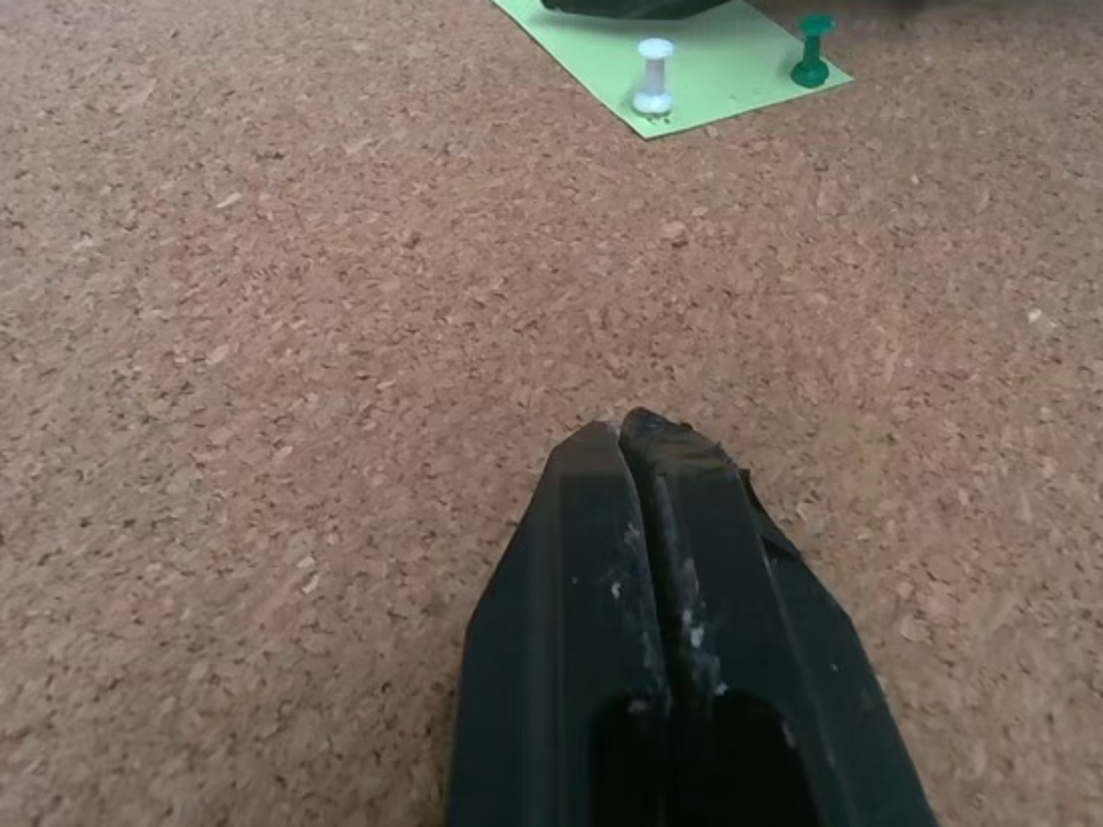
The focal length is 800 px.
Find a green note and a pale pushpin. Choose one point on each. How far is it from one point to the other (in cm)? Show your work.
Green note: pixel (731, 63), depth ≈ 16.7 cm
Pale pushpin: pixel (651, 101), depth ≈ 15.4 cm
Gap in the image plane ≈ 2.3 cm
Depth gap = 16.7 - 15.4 = 1.3 cm
Straight-line distance = √(gap in the image plane² + depth gap²) = √(2.3² + 1.3²) = 2.6 cm
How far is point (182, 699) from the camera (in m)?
0.087
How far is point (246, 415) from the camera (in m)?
0.110
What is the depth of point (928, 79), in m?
0.166
